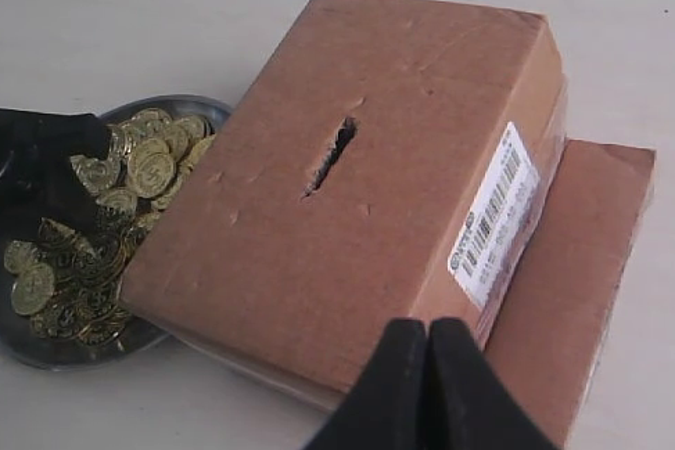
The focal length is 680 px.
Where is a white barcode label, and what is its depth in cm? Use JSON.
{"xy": [498, 212], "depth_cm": 30.4}
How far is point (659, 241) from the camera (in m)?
0.359
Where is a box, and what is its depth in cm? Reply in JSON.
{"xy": [367, 191], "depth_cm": 29.0}
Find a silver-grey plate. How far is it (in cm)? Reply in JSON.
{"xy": [51, 355], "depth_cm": 40.5}
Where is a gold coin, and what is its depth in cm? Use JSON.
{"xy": [35, 283], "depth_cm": 44.1}
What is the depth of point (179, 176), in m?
0.460
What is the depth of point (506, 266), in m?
0.326
